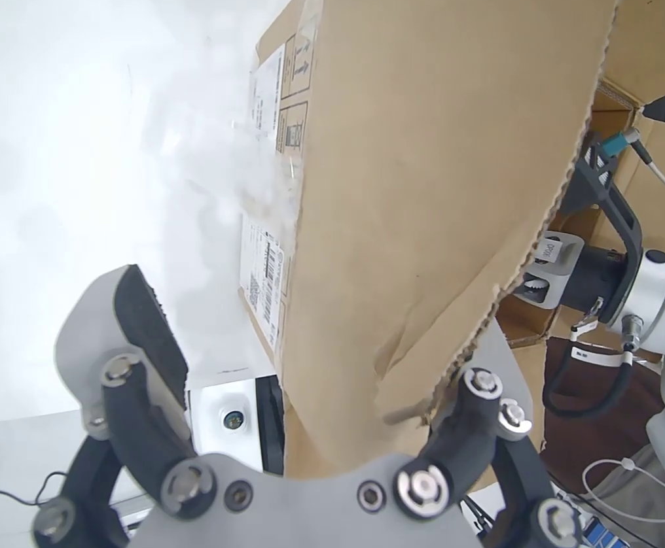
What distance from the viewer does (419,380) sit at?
93 millimetres

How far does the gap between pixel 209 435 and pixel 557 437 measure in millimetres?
835

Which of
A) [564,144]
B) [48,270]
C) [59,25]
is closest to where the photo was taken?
[564,144]

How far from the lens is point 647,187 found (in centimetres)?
29.4

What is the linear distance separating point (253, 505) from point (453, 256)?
0.075 metres

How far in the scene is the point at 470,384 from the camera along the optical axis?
8.7 cm

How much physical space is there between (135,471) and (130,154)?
0.914 ft

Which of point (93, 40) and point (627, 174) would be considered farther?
point (627, 174)

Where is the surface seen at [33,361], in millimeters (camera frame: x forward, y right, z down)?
(271, -293, 86)

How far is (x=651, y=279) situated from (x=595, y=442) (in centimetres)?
68.1

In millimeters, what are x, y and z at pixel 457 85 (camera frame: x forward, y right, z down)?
(84, 33, -50)

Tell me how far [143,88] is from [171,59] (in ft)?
0.113

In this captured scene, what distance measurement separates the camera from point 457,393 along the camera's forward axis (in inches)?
3.52

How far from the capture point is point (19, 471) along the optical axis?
83.4 cm

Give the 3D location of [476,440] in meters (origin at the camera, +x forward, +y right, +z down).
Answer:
(0.076, 0.035, 0.040)

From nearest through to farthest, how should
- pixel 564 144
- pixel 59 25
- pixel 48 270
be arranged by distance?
1. pixel 564 144
2. pixel 59 25
3. pixel 48 270

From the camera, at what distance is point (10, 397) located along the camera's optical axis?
27.0 cm

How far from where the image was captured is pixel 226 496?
6.0 cm

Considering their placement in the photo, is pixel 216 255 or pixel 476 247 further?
pixel 216 255

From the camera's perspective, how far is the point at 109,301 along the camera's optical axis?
87mm

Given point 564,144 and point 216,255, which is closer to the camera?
point 564,144

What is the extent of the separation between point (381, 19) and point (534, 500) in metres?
0.148

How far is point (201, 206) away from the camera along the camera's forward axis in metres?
0.297
